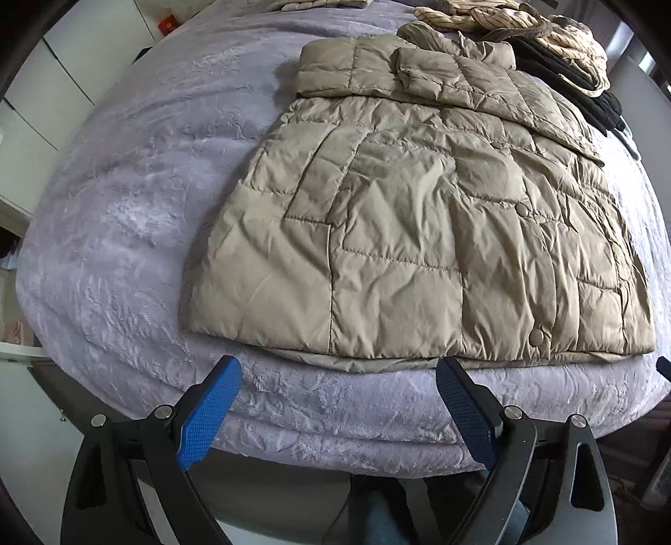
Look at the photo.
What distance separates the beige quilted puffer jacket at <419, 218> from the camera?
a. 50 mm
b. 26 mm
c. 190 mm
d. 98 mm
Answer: c
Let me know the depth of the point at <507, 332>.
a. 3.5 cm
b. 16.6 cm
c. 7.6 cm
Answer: b
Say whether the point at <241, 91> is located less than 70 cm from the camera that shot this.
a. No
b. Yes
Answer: b
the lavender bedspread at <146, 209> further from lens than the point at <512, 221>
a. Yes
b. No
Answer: a
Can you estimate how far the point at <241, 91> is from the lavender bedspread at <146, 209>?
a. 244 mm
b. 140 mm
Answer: a
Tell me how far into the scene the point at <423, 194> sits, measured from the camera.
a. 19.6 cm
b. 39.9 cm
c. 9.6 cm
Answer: a
